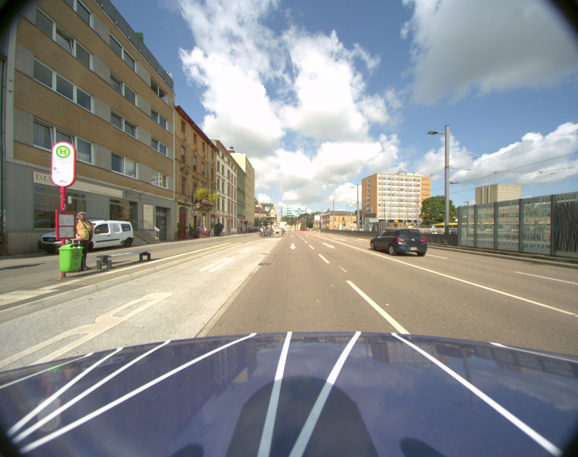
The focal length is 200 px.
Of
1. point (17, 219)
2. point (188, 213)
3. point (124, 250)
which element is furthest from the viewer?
point (188, 213)

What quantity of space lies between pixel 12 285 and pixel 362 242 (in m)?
23.0

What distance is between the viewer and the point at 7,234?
940cm

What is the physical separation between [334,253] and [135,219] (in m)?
16.8

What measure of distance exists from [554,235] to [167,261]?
16.7 m

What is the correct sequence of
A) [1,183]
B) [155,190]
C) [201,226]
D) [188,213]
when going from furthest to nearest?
[201,226]
[188,213]
[155,190]
[1,183]

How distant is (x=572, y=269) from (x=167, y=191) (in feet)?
91.9

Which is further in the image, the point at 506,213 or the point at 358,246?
the point at 358,246

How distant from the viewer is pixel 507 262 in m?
9.95

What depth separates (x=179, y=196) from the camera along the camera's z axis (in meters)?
23.5

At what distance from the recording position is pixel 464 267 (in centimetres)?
853

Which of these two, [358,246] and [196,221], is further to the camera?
[196,221]

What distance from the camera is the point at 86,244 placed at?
21.6ft

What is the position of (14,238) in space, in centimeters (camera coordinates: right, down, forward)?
(-1303, 37, 960)

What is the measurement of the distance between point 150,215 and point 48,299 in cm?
1696

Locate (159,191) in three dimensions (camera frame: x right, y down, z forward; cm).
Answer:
(-1301, -391, 2021)

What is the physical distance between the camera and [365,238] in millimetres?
29309

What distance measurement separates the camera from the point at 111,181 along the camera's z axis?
14.8 meters

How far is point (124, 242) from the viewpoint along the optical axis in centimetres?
1325

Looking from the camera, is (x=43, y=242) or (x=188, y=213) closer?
(x=43, y=242)

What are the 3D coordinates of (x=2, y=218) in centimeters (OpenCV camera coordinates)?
(-1298, -55, 916)

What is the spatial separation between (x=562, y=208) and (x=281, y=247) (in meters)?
15.1

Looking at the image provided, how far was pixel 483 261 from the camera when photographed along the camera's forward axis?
1013 centimetres
